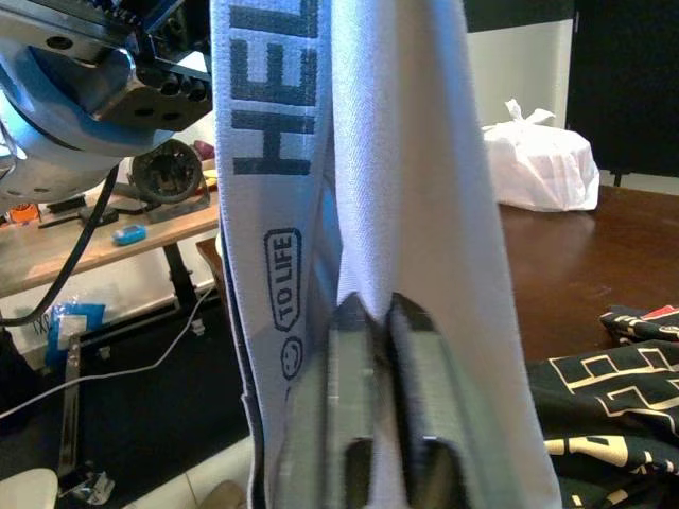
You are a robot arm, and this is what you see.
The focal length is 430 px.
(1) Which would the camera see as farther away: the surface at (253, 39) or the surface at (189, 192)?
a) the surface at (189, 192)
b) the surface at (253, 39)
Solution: a
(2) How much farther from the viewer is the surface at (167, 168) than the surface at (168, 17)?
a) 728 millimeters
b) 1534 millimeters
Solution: a
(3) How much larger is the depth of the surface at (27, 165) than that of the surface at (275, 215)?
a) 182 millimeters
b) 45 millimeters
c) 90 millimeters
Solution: c
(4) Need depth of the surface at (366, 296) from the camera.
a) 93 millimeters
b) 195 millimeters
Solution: a
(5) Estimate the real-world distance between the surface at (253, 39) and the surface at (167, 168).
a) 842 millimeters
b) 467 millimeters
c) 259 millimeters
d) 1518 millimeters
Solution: a
